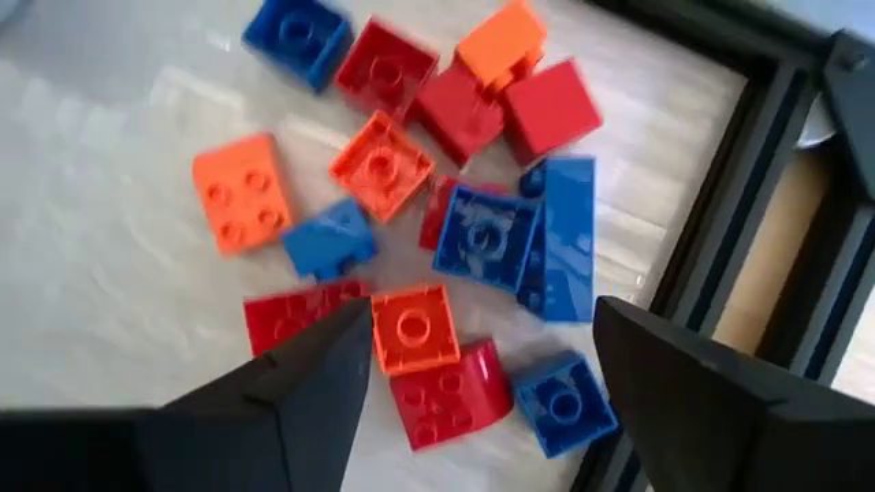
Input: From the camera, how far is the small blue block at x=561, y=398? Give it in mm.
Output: 179 millimeters
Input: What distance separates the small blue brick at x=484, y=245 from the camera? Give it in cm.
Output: 17.7 centimeters
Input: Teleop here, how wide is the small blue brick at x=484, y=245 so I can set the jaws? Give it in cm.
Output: 3.5 centimeters
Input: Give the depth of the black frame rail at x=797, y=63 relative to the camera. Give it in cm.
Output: 18.7 centimeters
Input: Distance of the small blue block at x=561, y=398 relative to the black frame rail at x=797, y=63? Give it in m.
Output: 0.174 meters
